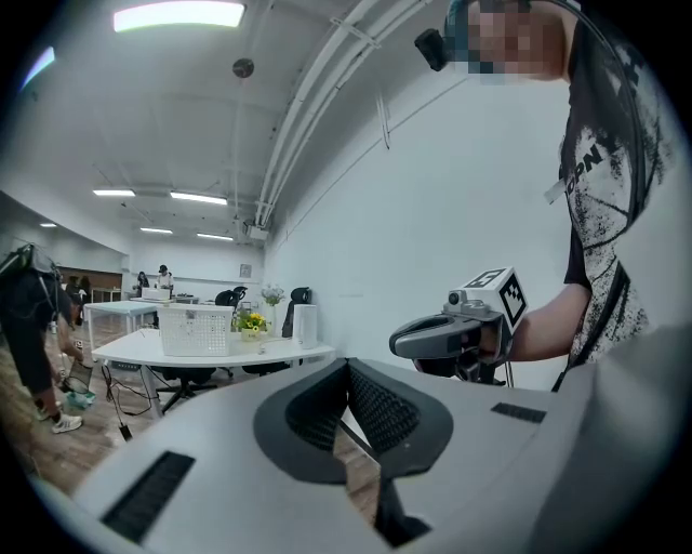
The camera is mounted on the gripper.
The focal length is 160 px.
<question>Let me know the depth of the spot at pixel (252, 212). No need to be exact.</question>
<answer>424cm</answer>
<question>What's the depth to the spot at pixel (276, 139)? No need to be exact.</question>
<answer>217cm</answer>
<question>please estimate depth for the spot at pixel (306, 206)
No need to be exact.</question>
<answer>212cm</answer>
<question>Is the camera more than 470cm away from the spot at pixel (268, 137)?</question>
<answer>Nope</answer>
